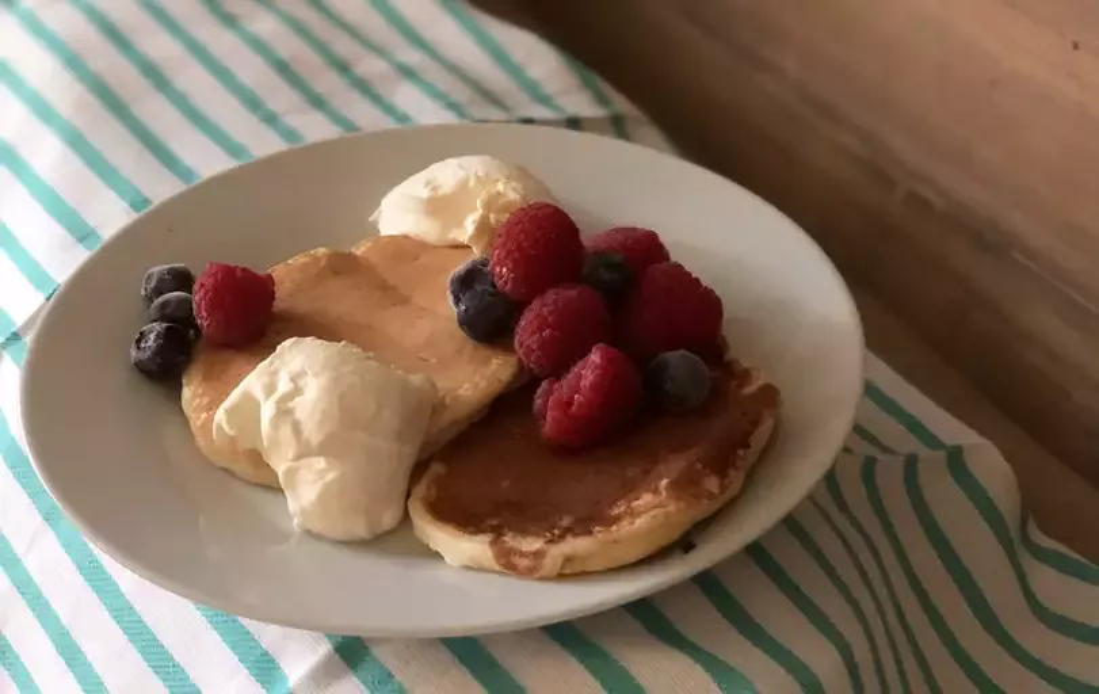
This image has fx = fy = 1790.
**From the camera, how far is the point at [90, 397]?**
0.455 metres

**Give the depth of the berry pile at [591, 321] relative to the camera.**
0.444 metres

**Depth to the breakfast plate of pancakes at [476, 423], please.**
0.450 metres

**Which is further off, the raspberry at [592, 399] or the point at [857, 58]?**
The point at [857, 58]

